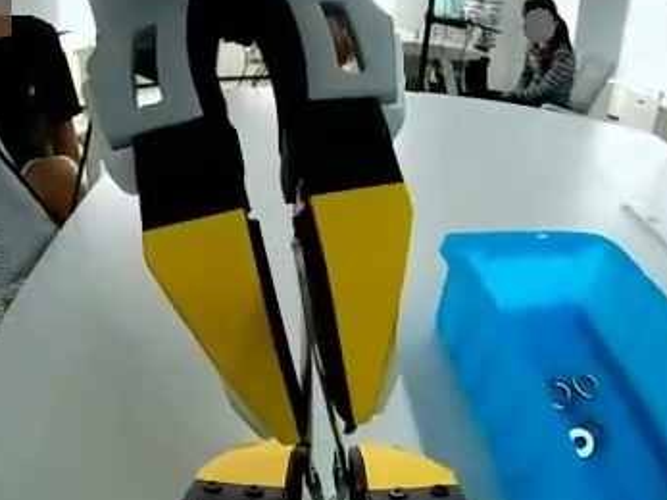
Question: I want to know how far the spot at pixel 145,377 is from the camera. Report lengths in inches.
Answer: 6.9

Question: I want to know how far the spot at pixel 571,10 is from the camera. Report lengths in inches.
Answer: 113.4

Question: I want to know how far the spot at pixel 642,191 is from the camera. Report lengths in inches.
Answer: 17.1

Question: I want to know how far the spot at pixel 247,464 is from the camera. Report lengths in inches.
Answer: 3.5

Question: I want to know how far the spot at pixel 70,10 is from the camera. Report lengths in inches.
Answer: 122.0

